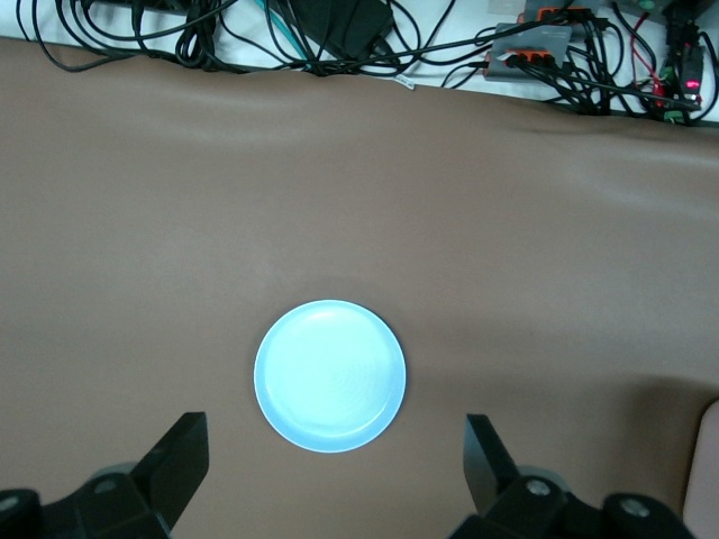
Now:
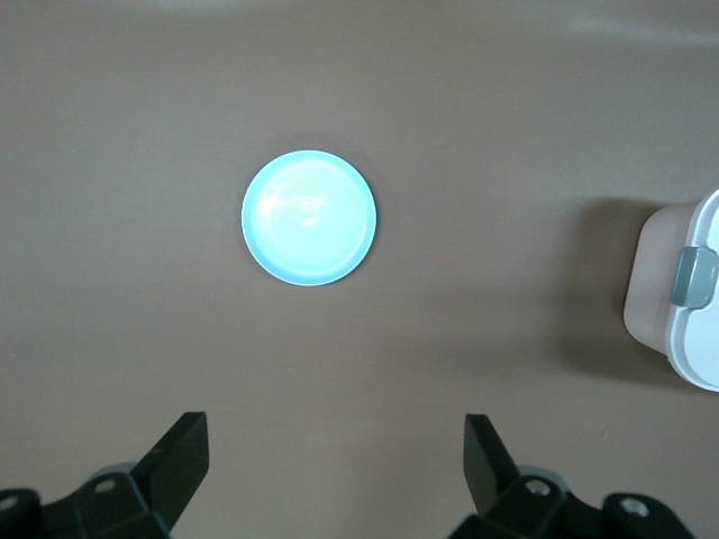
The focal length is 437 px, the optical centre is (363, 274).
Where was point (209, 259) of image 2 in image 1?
[211, 408]
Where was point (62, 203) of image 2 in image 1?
[56, 328]
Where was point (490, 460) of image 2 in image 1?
on the gripper
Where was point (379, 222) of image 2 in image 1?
[408, 384]
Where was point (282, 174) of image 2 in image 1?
[304, 322]
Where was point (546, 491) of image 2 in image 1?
on the gripper
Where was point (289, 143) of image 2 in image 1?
[315, 287]
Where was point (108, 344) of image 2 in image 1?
hidden
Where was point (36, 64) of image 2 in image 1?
[57, 180]
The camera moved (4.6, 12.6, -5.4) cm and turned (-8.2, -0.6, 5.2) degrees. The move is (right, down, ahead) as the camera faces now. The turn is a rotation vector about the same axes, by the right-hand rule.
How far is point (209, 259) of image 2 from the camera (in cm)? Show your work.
Match in image 1: (211, 408)
Lens distortion: small
Corrected for the turn = (211, 408) rotated by (8.2, 0.6, -5.2) degrees = (231, 354)
Parallax in y = 354 − 259 = 95 px
Pixels from centre = 354 − 274 = 80 px
Depth = (focal length × move down − pixels from centre × move ahead) ÷ parallax = (437 × 12.6 − 80 × (-5.4)) ÷ 95 = (5506.2 − (-432)) ÷ 95 = 5938.2 ÷ 95 = 62.5 cm
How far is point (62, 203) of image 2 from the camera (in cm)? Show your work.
Match in image 1: (56, 328)
Lens distortion: small
Corrected for the turn = (56, 328) rotated by (8.2, 0.6, -5.2) degrees = (70, 292)
Parallax in y = 292 − 203 = 89 px
Pixels from centre = 292 − 274 = 18 px
Depth = (focal length × move down − pixels from centre × move ahead) ÷ parallax = (437 × 12.6 − 18 × (-5.4)) ÷ 89 = (5506.2 − (-97.2)) ÷ 89 = 5603.4 ÷ 89 = 63.0 cm
